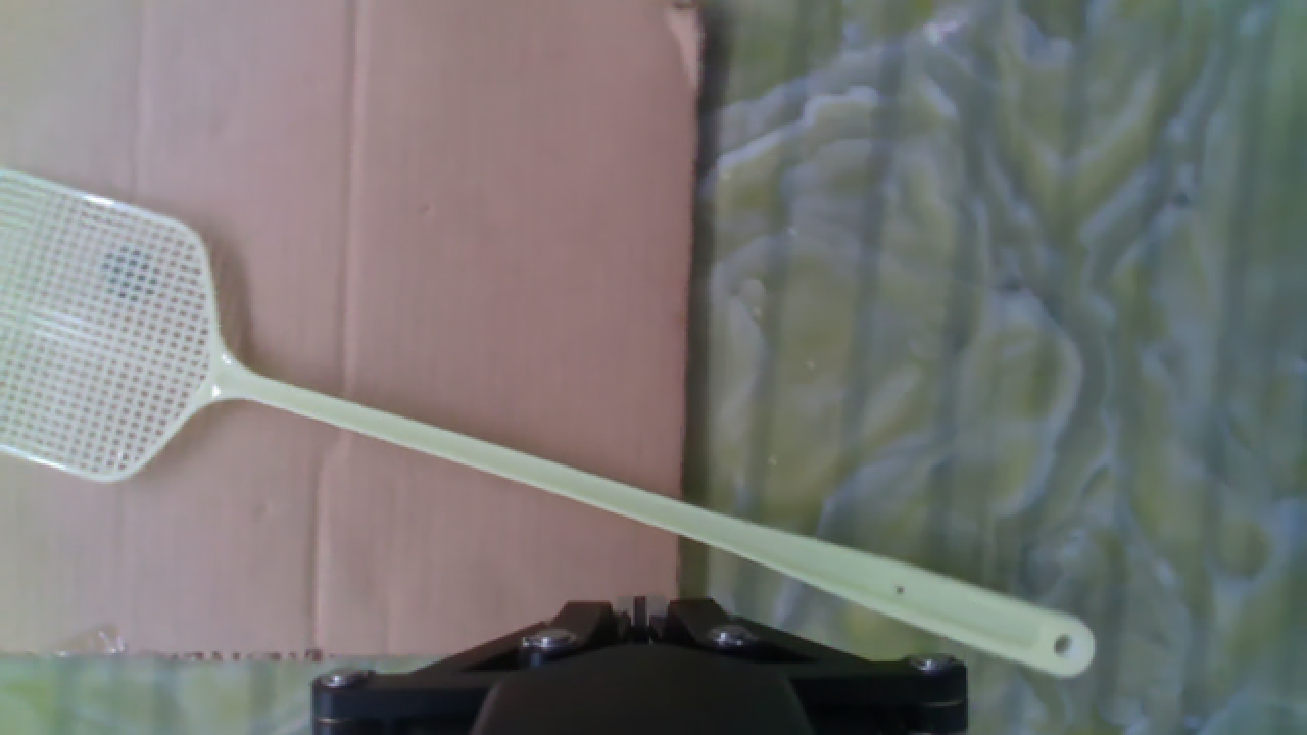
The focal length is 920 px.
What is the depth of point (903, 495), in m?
0.400
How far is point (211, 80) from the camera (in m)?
0.381
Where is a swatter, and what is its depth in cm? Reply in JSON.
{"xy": [115, 356], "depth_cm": 38.0}
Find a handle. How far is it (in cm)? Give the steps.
Location: (1028, 633)
Edges: (220, 368), (1091, 655)
Size in the image = √((1091 - 220)² + (655 - 368)²) = 917 px
Physical size ≈ 38.2 cm
Depth = focal length · physical size / size in the image = 920 · 38.2 / 917 = 38.3 cm
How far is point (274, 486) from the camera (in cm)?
38.2
